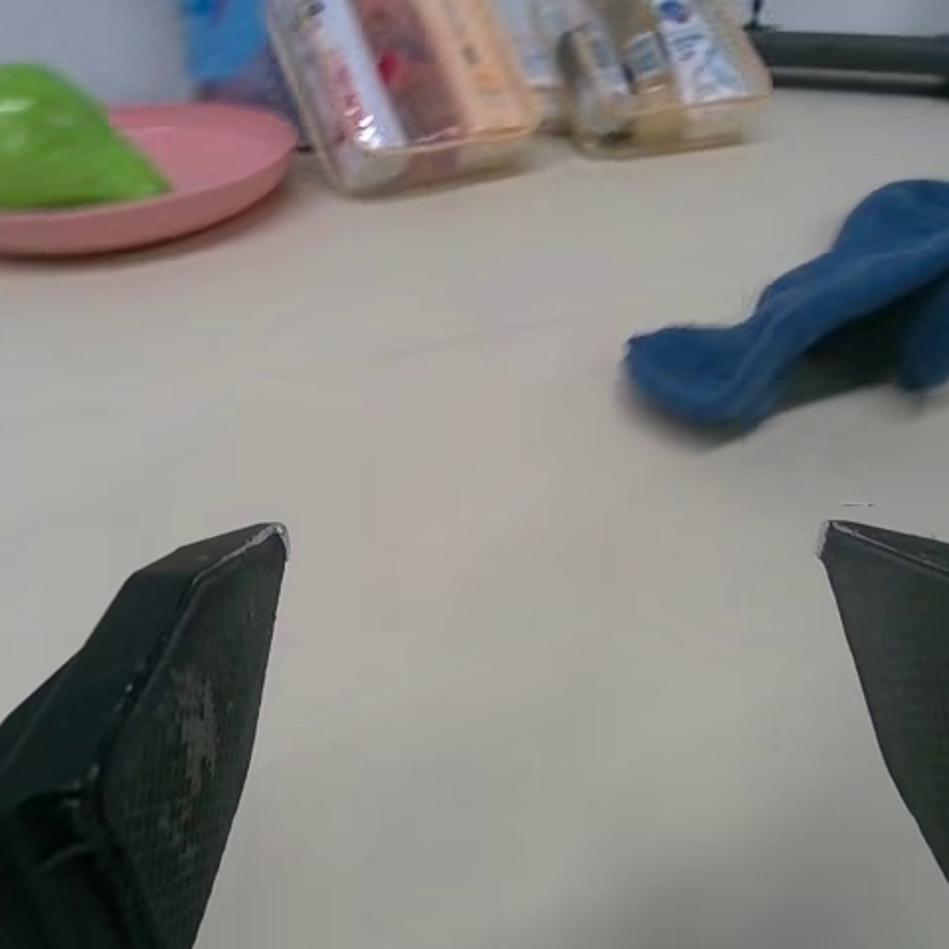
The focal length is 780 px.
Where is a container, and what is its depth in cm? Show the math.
Pixel: (412, 89)
Endpoints: (297, 96), (532, 96)
Span in pixels = 532 - 297 = 235 px
Real span ≈ 13.1 cm
Distance = focal length · real span / span in pixels = 780 · 13.1 / 235 = 43.5 cm
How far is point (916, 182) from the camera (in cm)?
37.5
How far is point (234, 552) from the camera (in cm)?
8.3
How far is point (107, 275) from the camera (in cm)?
35.7
